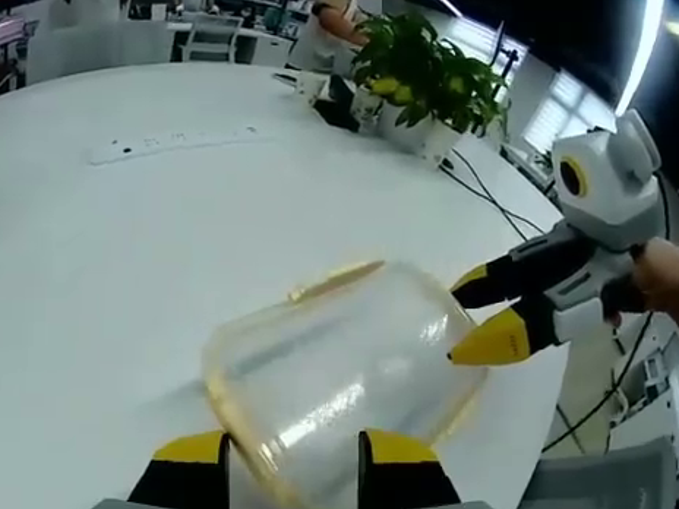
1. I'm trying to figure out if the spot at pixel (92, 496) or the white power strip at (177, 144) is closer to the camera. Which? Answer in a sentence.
The spot at pixel (92, 496) sits closer.
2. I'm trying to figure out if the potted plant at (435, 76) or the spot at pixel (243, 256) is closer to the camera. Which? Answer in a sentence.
The spot at pixel (243, 256) sits closer.
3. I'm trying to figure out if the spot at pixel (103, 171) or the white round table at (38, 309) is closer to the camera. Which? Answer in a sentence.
The white round table at (38, 309) sits closer.
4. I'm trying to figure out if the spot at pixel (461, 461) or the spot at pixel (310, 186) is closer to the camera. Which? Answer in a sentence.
The spot at pixel (461, 461) sits closer.
